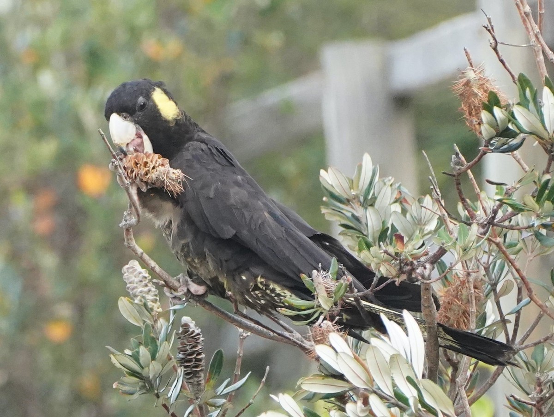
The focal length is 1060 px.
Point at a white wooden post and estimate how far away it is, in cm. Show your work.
Pixel: (365, 112)
Edges: (340, 43), (414, 193)
Span in the image = √((414 - 340)² + (193 - 43)²) = 167 px
True span ≈ 30.8 cm
Distance from the camera = focal length × true span / span in the image = 1060 × 30.8 / 167 = 195.5 cm
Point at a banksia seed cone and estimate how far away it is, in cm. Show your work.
Pixel: (191, 355)
Edges: (186, 317), (196, 397)
Span in the image = √((196 - 186)² + (397 - 317)²) = 81 px
True span ≈ 9.9 cm
Distance from the camera = focal length × true span / span in the image = 1060 × 9.9 / 81 = 129.6 cm
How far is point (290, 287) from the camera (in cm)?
151.1
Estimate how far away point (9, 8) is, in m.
2.633
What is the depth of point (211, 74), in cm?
263.3
